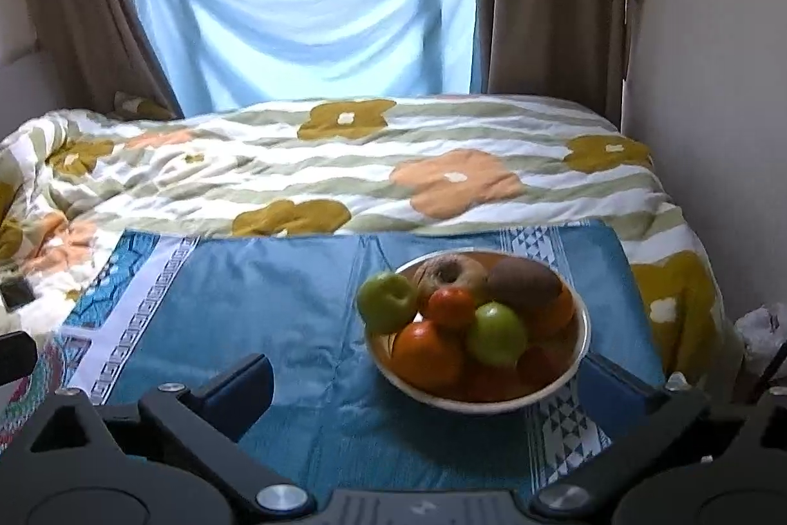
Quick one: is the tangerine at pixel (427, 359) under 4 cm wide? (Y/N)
N
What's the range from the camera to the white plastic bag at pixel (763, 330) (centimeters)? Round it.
around 75 cm
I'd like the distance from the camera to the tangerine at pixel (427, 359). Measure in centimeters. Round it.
around 36 cm
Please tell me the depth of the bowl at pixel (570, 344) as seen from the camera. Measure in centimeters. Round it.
around 41 cm
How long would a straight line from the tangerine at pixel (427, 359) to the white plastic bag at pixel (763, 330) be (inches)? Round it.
around 30 in
